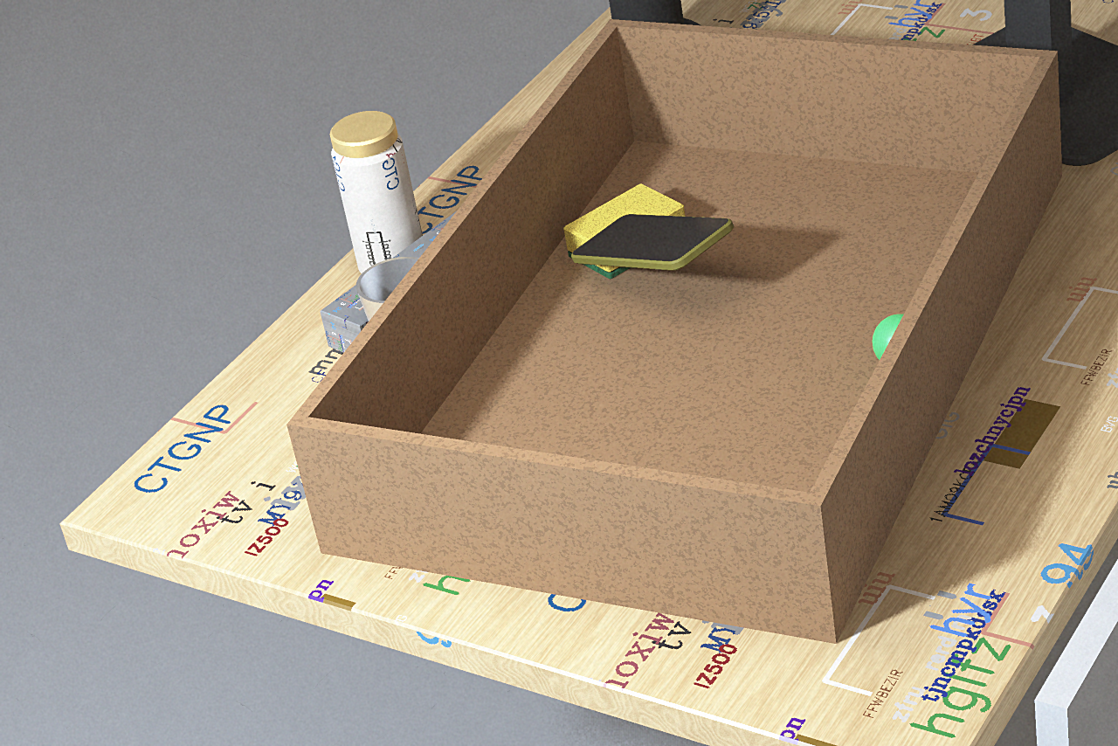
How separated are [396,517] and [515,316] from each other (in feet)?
1.039

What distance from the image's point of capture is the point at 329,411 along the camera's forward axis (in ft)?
5.882

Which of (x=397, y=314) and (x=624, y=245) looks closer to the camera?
(x=397, y=314)

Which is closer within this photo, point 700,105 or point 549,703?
point 700,105

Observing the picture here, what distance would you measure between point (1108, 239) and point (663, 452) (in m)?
0.429

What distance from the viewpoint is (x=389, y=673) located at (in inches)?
116.37

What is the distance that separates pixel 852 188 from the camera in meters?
2.122

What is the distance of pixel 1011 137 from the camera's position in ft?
6.325

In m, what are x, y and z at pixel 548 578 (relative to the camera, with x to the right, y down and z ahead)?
(-0.008, 0.145, 1.746)

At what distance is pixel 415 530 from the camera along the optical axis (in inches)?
69.81

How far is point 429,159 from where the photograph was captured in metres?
3.932

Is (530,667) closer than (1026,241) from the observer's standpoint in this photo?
Yes

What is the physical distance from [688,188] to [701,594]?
0.564 metres

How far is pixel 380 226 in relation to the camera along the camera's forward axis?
2.079 m

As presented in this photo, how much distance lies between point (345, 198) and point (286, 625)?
1.093m

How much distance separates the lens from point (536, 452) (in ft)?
5.546

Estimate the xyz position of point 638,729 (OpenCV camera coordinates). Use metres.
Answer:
(0.091, 0.405, 2.815)
